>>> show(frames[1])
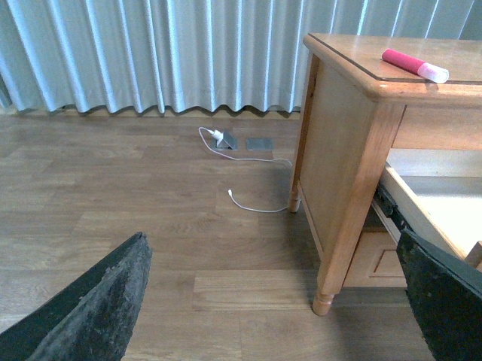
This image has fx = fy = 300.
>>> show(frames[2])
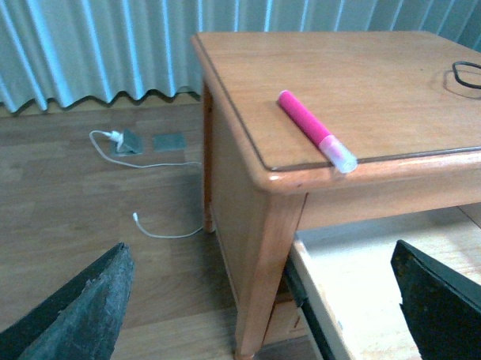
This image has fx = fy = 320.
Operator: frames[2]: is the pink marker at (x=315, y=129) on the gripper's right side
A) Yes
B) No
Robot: A
